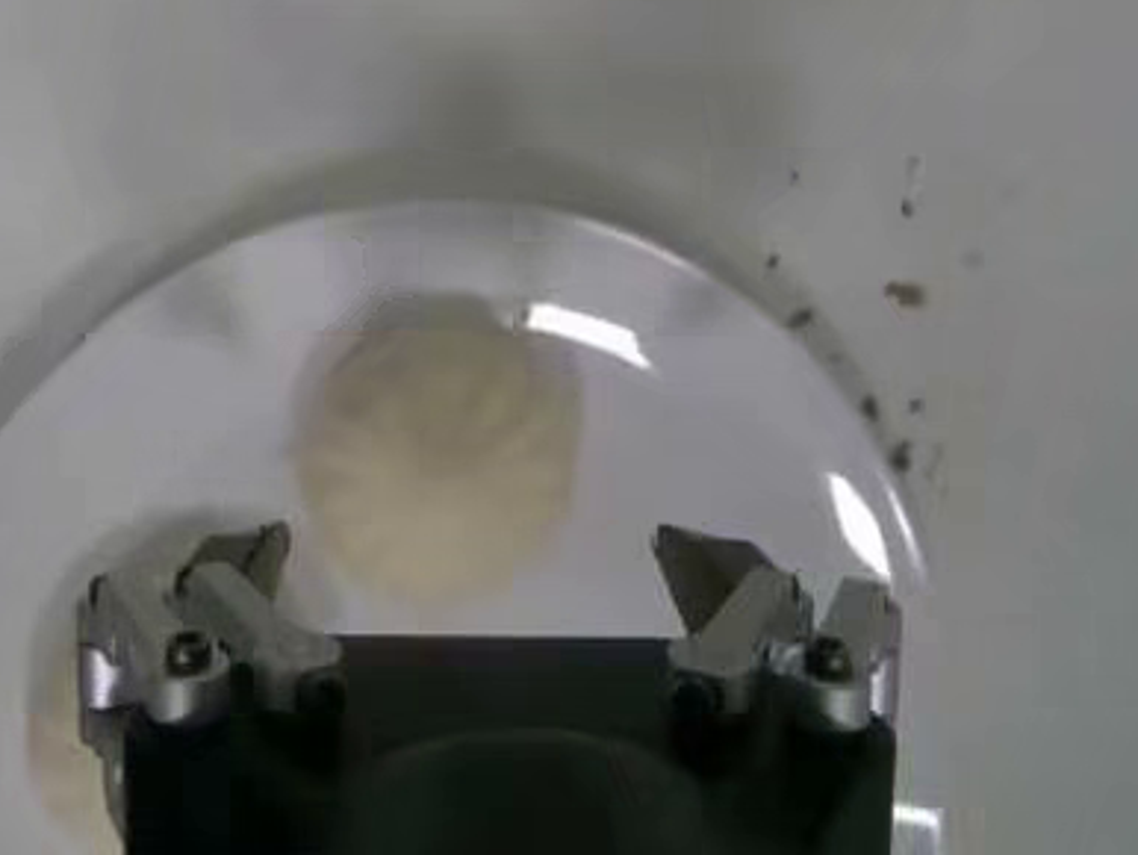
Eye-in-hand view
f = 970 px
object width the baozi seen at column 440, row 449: 0.084 metres.
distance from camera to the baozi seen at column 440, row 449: 0.287 metres.
